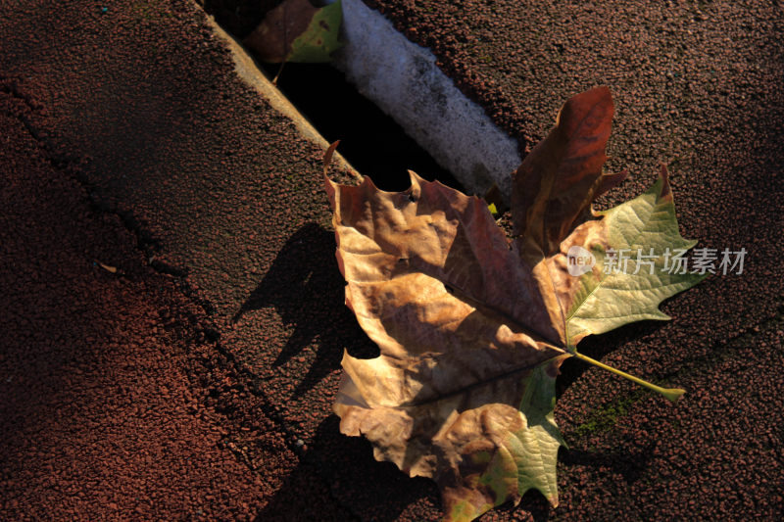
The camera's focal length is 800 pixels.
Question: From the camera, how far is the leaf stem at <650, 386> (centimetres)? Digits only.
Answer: 35.0

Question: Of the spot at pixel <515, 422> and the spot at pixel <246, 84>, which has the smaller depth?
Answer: spot at pixel <515, 422>

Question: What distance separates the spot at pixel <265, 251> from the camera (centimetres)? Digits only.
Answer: 39.7

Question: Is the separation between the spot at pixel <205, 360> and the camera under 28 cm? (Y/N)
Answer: N

